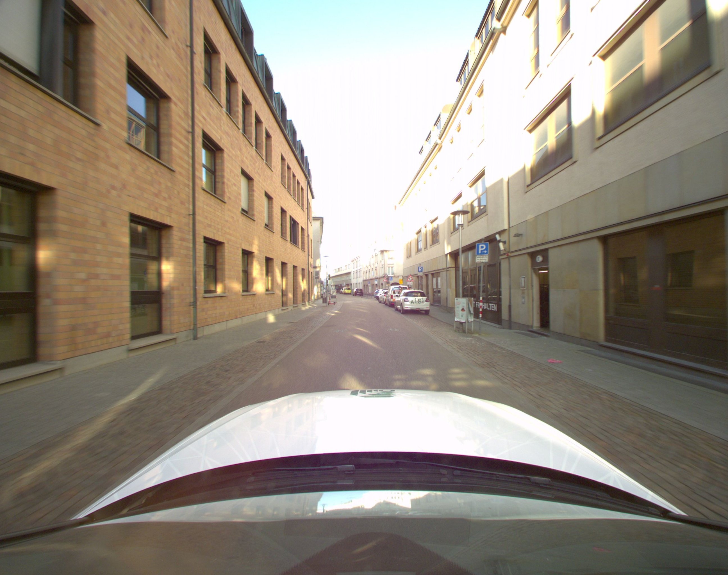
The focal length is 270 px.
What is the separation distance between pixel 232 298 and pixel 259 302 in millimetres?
3030

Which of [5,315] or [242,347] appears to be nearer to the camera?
[5,315]

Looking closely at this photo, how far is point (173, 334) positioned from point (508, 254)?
1200 cm

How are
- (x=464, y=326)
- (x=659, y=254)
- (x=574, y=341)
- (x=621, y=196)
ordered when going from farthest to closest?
(x=464, y=326), (x=574, y=341), (x=621, y=196), (x=659, y=254)

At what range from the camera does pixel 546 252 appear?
29.0 feet

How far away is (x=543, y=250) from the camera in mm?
8956

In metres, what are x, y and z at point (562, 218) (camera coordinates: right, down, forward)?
(5.58, -1.93, 7.87)

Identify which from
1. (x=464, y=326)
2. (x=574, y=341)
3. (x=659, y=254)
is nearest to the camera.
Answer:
(x=659, y=254)

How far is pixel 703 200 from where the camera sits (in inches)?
176

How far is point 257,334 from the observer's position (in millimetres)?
10076

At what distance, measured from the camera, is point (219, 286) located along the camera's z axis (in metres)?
11.0

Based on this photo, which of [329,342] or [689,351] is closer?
[689,351]

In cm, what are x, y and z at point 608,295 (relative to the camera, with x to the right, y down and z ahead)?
(592, 24, 673)

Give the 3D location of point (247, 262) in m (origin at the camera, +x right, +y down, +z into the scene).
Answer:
(-6.27, -1.19, 13.98)

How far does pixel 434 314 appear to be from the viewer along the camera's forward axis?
1690cm

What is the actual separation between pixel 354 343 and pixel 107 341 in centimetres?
557

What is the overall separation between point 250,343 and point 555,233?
976 centimetres

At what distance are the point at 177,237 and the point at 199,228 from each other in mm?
1248

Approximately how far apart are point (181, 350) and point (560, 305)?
1078 centimetres

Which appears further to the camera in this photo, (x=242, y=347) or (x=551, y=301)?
(x=551, y=301)

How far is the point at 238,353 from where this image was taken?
694 cm

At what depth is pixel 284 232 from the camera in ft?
66.0

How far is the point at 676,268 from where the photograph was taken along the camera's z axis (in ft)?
17.5
